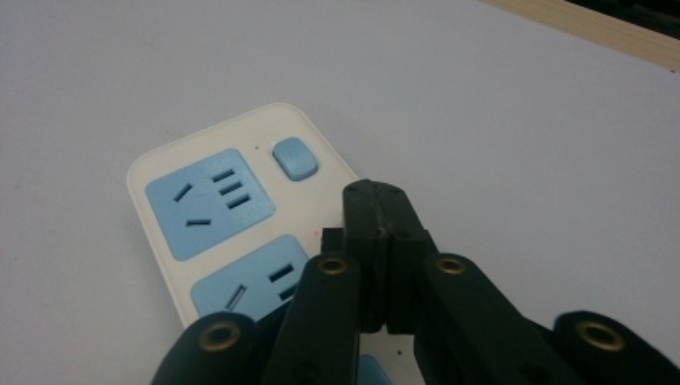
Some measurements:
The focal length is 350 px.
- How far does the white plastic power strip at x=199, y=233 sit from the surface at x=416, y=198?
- 9.2 cm.
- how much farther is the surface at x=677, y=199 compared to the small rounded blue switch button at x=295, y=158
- 3.7 cm.
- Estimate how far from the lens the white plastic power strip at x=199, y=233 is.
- 11.0 cm.
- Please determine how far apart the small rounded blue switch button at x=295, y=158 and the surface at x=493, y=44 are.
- 17.7 cm.
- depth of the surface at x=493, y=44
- 22.9 cm.
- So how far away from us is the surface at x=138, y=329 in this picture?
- 12.0 cm.
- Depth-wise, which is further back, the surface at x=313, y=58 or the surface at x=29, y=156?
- The surface at x=313, y=58.
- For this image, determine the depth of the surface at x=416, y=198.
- 15.7 cm.
